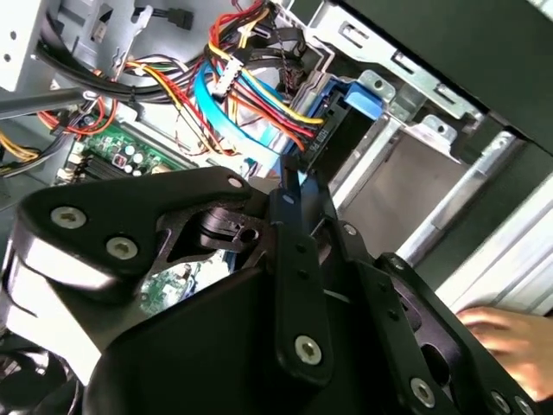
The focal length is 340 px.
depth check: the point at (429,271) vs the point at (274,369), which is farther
the point at (429,271)
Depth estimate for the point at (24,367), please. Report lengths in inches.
12.3 inches
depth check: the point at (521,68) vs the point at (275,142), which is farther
the point at (275,142)
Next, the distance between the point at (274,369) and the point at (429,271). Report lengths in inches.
5.1 inches
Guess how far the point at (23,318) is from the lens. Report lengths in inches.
2.9 inches
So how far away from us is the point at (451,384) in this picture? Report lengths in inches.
3.4 inches
